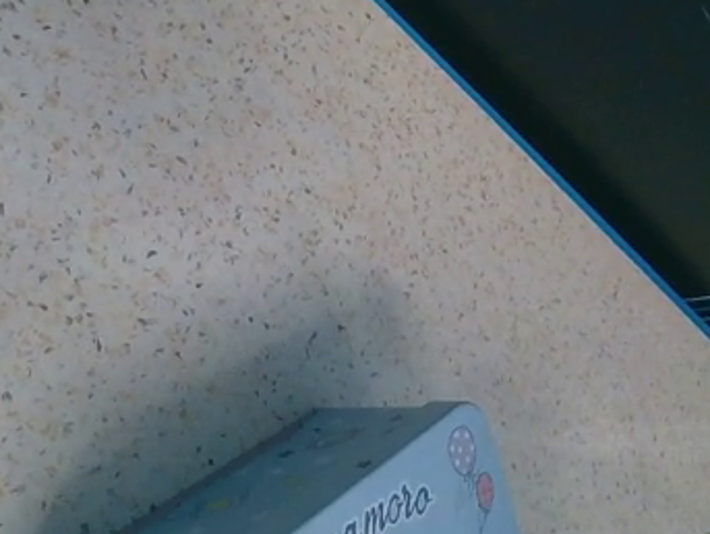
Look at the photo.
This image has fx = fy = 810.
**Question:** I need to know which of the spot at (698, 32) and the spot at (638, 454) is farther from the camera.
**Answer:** The spot at (638, 454).

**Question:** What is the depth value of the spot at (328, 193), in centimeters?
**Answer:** 36.7 cm.

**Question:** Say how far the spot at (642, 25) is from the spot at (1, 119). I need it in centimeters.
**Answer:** 32.6 cm.

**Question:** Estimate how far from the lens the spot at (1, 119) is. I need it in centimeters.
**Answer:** 25.5 cm.

